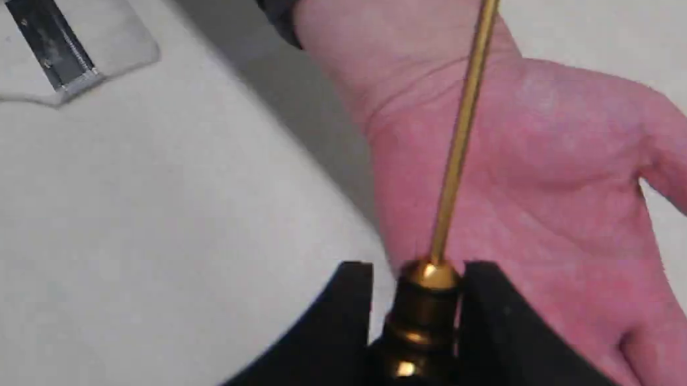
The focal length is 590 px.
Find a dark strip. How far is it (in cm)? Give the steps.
Position in the image: (49, 35)
Edges: (30, 47), (68, 24)
Span in pixels = √((68 - 30)² + (47 - 24)²) = 44 px
True span ≈ 2.8 cm
Distance from the camera = focal length × true span / span in pixels = 590 × 2.8 / 44 = 37.5 cm
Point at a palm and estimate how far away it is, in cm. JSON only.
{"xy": [545, 171], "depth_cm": 17.3}
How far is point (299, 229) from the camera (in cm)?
33.6
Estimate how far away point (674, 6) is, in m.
0.389
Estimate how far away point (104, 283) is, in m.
0.328
